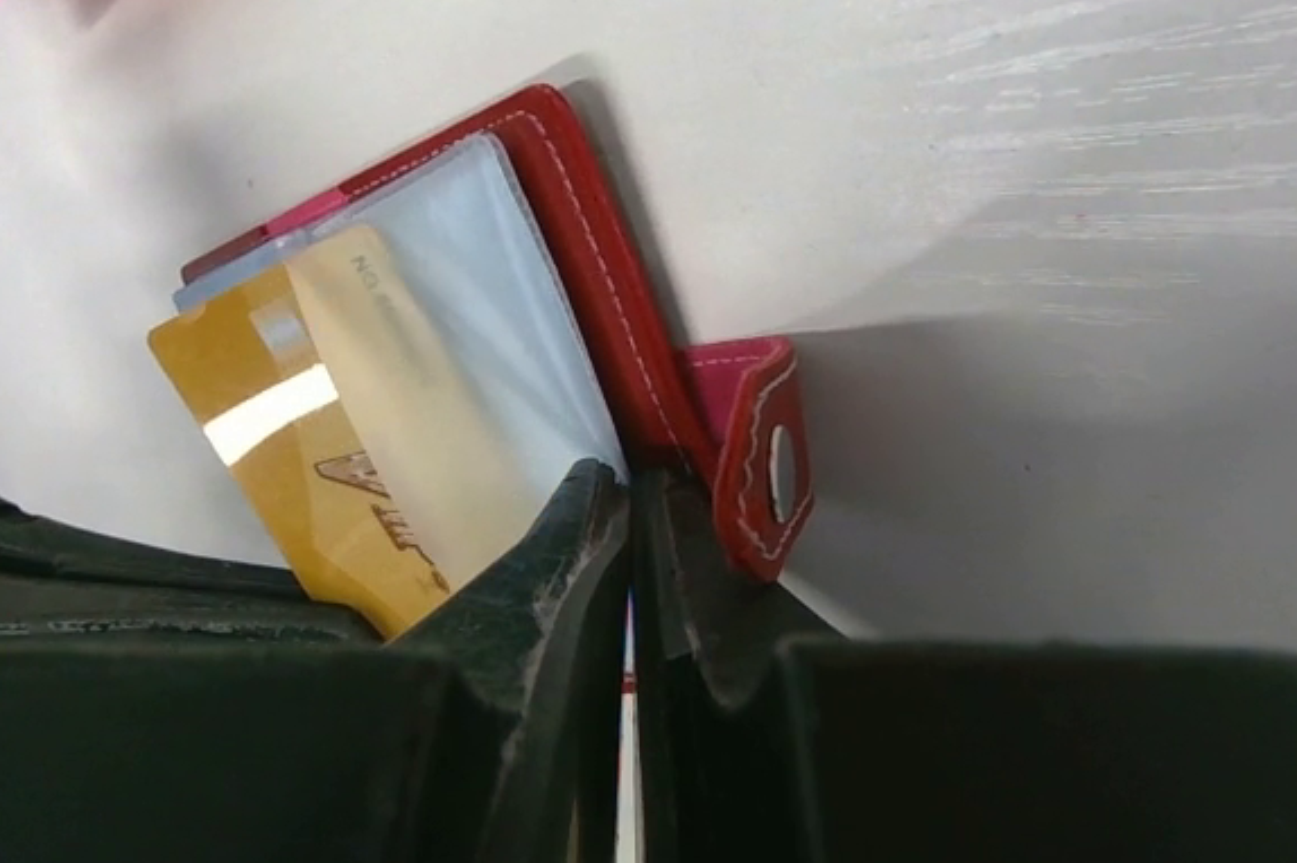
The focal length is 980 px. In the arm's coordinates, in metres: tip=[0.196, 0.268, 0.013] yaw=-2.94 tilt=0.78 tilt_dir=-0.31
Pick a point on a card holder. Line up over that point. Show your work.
Card holder: pixel (708, 401)
Spot straight below the gripper: (634, 487)
Error right in the image ≈ 0.009 m
Error up in the image ≈ 0.016 m
Image right, in the arm's axes = (cos(yaw), sin(yaw)) = (cos(-2.94), sin(-2.94)) = (-0.980, -0.200)
Image up, in the arm's axes = (-sin(yaw), cos(yaw)) = (0.200, -0.980)
Move = error right * image right + error up * image up = 0.009 * (-0.980, -0.200) + 0.016 * (0.200, -0.980) = (-0.006, -0.017) m
New position = tip + move = (0.196, 0.268) + (-0.006, -0.017) = (0.190, 0.251) m
Length of the move = sqrt((-0.006)^2 + (-0.017)^2) = 0.018 m
Lined up already (within 0.02 m)? 0.018 < 0.02, so yes
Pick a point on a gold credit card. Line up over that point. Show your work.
Gold credit card: pixel (236, 351)
Spot straight below the gripper: (634, 487)
Error right in the image ≈ -0.076 m
Error up in the image ≈ 0.005 m
Image right, in the arm's axes = (cos(yaw), sin(yaw)) = (cos(-2.94), sin(-2.94)) = (-0.980, -0.200)
Image up, in the arm's axes = (-sin(yaw), cos(yaw)) = (0.200, -0.980)
Move = error right * image right + error up * image up = -0.076 * (-0.980, -0.200) + 0.005 * (0.200, -0.980) = (0.075, 0.010) m
New position = tip + move = (0.196, 0.268) + (0.075, 0.010) = (0.271, 0.278) m
Length of the move = sqrt(0.075^2 + 0.010^2) = 0.076 m
Lined up already (within 0.02 m)? 0.076 >= 0.02, so no
